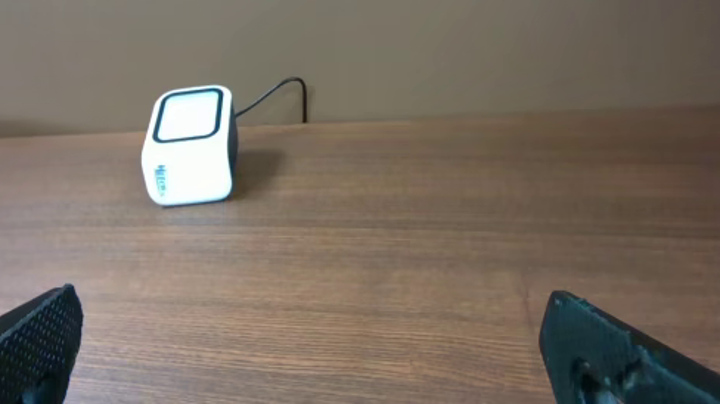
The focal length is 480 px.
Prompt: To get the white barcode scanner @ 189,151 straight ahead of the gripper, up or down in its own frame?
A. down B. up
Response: A.

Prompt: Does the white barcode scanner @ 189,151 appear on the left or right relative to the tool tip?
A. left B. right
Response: A.

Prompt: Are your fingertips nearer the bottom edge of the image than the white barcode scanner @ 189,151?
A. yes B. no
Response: A.

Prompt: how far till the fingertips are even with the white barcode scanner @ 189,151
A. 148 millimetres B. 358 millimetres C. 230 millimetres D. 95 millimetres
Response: B.

